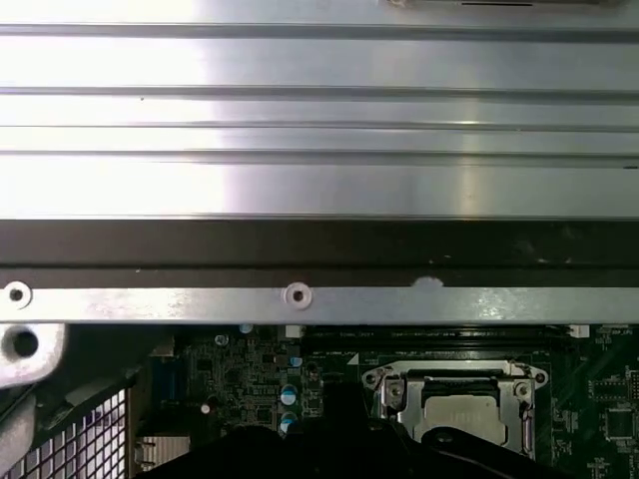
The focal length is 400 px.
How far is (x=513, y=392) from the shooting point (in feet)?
0.69

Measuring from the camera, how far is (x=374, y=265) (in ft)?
0.23

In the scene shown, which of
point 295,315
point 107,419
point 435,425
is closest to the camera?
point 295,315

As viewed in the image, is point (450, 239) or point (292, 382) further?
point (292, 382)

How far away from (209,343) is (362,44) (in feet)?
0.67

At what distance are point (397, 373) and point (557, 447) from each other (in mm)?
98

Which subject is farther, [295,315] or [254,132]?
[254,132]

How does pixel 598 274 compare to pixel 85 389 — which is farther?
pixel 85 389

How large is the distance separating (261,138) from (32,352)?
0.627 ft

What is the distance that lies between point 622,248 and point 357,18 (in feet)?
0.75

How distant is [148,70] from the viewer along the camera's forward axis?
0.800ft

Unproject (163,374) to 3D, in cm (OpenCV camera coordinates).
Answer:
(-8.1, 6.9, 20.8)

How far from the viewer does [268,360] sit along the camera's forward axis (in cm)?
21.6

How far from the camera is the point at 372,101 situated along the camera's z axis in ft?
0.82

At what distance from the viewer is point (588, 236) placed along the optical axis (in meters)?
0.07

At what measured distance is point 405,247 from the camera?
2.79 inches

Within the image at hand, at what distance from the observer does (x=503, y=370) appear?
0.21 meters

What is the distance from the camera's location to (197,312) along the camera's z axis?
0.07 m

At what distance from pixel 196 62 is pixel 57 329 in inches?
8.56

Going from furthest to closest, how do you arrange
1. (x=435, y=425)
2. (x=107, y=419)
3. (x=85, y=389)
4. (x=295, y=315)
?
(x=435, y=425) > (x=107, y=419) > (x=85, y=389) > (x=295, y=315)

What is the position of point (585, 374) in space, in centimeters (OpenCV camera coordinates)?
(14.9, 7.3, 21.8)

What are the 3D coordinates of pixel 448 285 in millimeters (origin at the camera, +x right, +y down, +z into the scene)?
(23, 7, 70)
